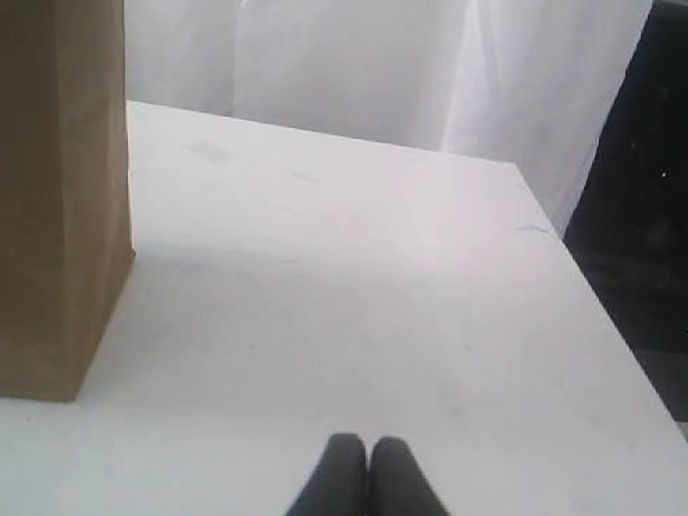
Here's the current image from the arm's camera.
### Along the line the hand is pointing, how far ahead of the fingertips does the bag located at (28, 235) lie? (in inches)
Around 7.9in to go.

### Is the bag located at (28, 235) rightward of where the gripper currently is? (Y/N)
N

